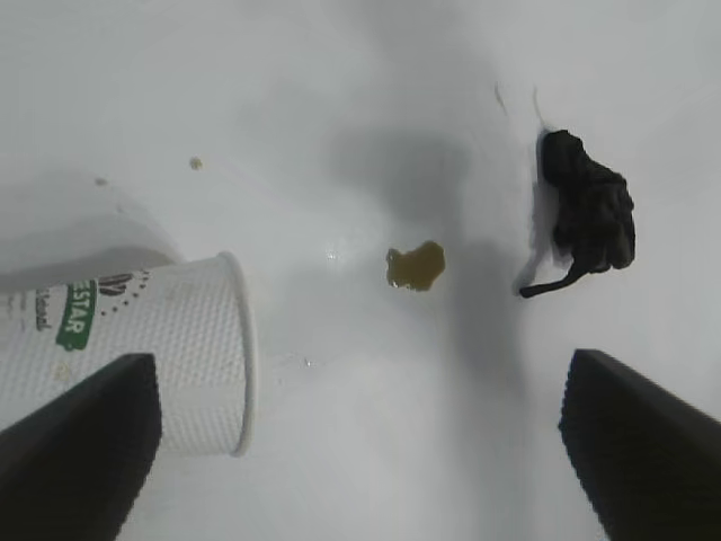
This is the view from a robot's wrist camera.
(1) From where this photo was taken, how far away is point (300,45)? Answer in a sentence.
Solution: It's 320 mm away.
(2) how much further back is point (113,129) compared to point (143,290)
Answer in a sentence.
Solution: I'd say 46 mm.
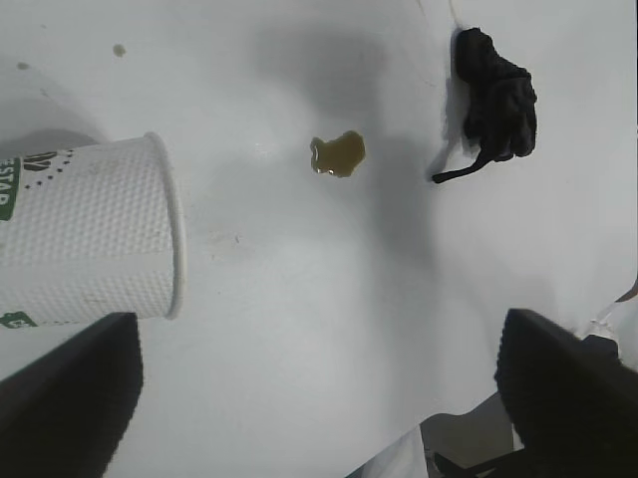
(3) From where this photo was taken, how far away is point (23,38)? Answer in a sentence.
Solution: It's 240 mm away.
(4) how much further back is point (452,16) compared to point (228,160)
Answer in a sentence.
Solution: I'd say 87 mm.
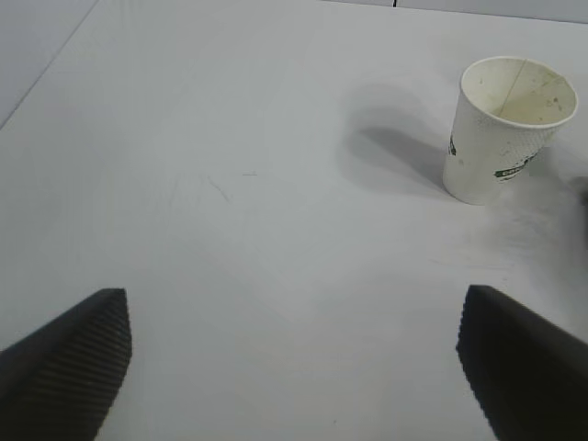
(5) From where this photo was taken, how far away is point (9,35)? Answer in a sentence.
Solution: It's 516 mm away.
